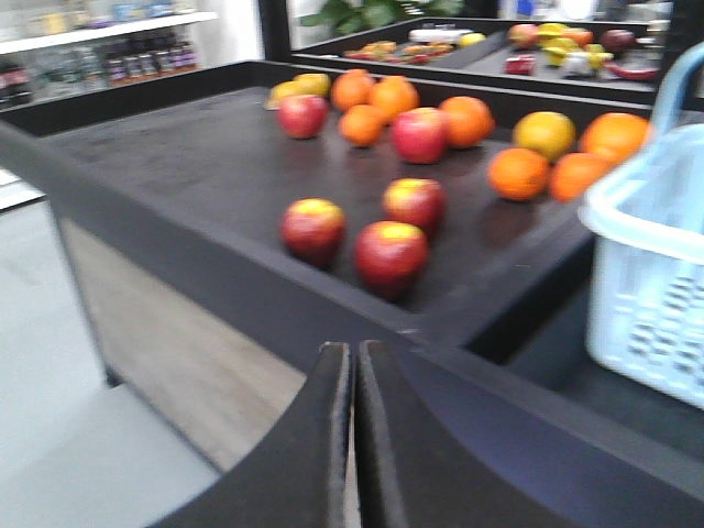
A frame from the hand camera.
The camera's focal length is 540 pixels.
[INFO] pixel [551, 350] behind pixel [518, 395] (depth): 0.110 m
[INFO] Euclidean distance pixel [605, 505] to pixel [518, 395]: 0.077 m
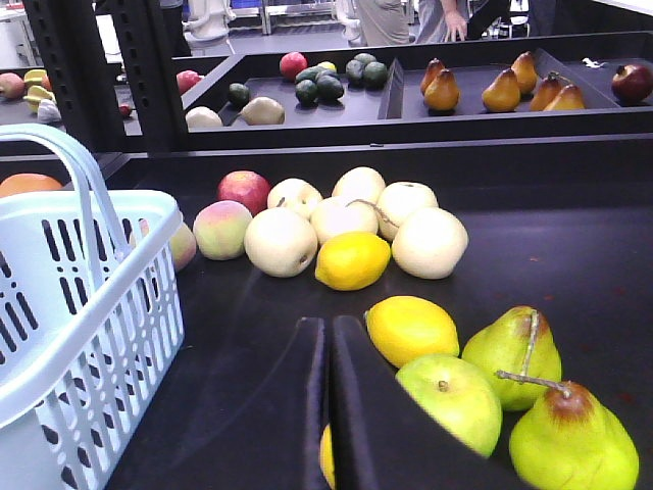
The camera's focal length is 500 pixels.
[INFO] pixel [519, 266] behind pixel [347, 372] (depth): 0.506 m
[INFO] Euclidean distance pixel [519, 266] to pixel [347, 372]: 0.555 m
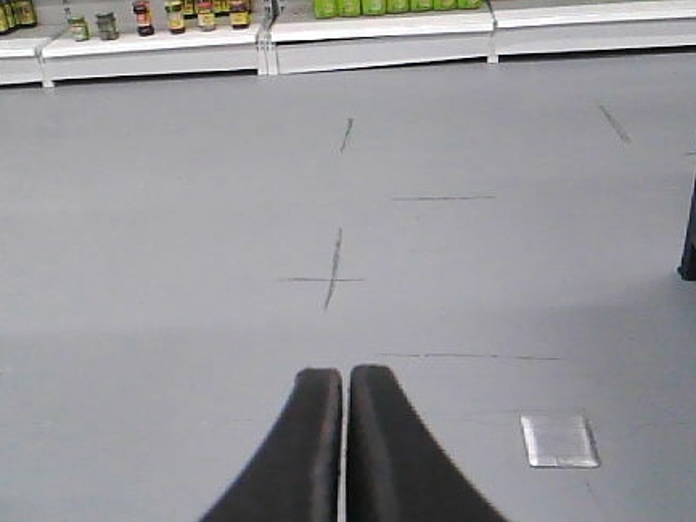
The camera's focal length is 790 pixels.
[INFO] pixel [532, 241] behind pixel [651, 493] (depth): 0.753 m
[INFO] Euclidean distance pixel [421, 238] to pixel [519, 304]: 0.377 m
